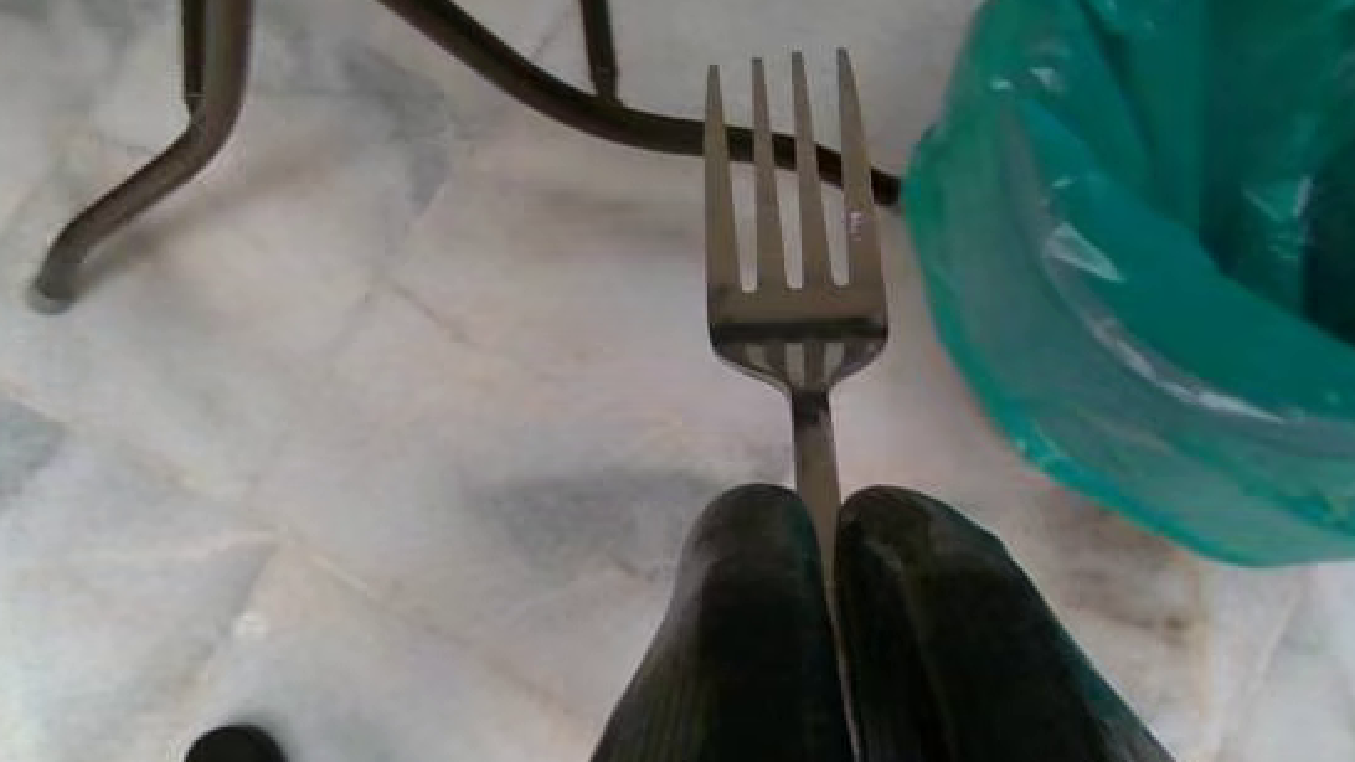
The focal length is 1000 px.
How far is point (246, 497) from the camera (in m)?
0.684
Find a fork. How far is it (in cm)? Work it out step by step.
Position in the image: (800, 338)
Opposite edges: (711, 328), (884, 312)
Apparent span = √((884 - 711)² + (328 - 312)²) = 174 px
Physical span ≈ 2.3 cm
Depth = focal length · physical span / apparent span = 1000 · 2.3 / 174 = 13.2 cm
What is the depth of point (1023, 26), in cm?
42.5
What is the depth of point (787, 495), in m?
0.093
